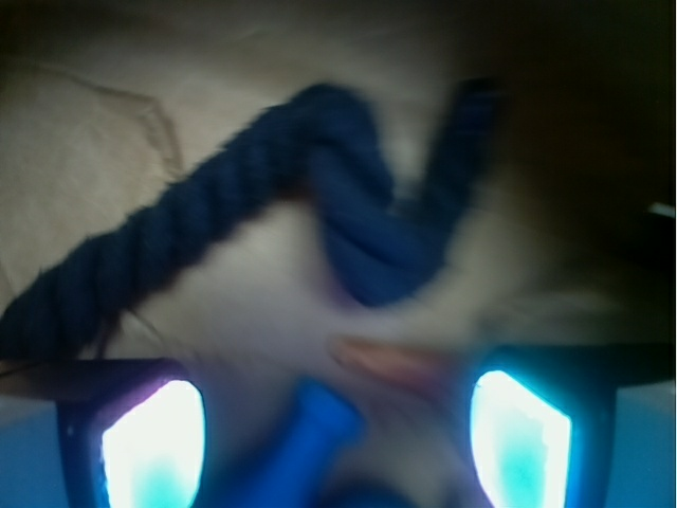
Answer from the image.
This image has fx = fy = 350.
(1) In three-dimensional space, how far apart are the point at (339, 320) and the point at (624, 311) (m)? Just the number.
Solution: 0.092
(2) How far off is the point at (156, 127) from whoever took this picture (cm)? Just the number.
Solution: 10.0
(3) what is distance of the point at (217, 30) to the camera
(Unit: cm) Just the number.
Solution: 10.1
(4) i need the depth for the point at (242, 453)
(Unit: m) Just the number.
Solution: 0.092
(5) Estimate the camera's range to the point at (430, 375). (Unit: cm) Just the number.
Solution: 10.6
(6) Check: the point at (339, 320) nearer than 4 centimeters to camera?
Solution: no
